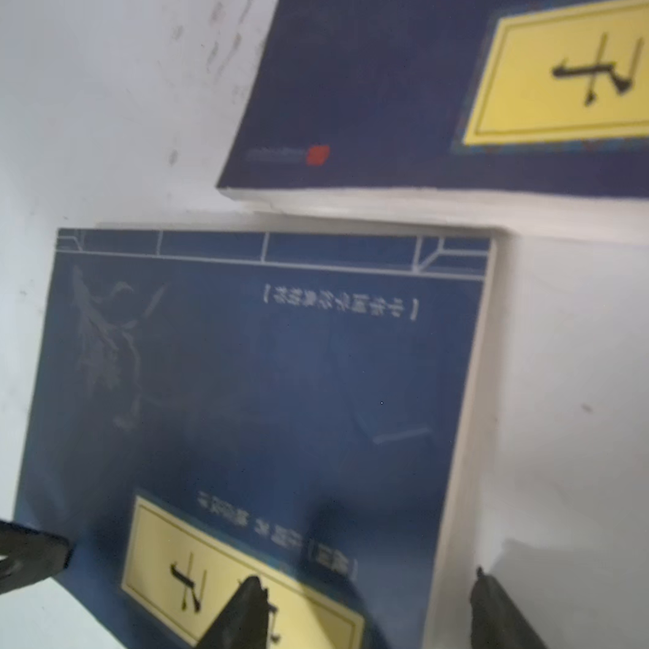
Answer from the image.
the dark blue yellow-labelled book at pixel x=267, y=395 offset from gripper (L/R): 3 centimetres left.
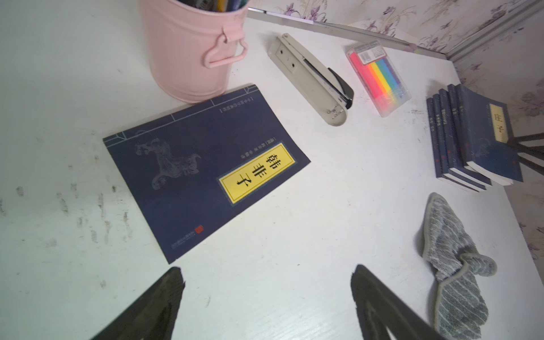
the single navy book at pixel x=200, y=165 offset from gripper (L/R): 8 centimetres left.
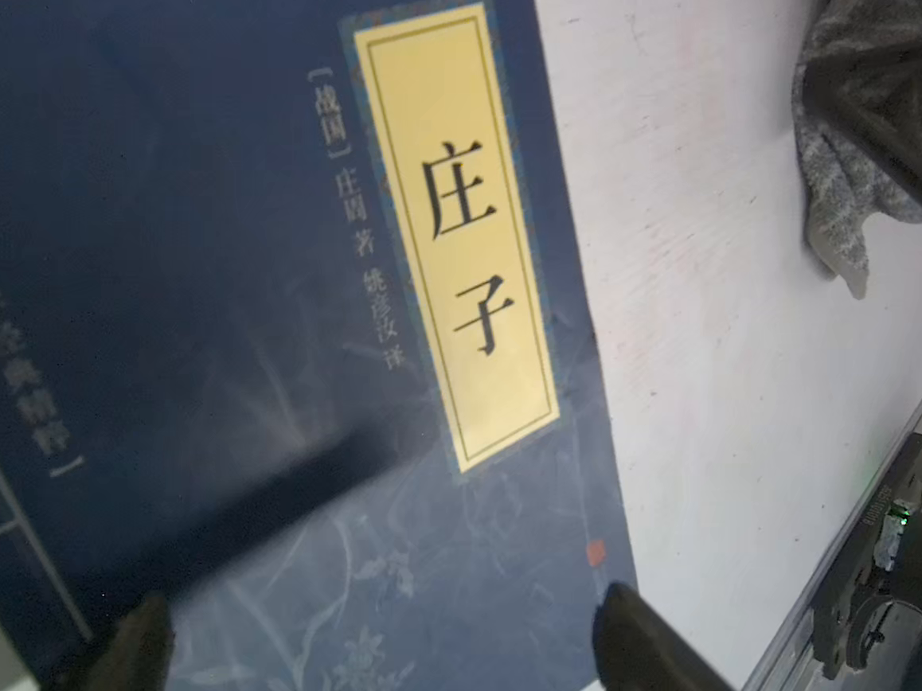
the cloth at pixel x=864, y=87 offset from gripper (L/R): 19 centimetres right.
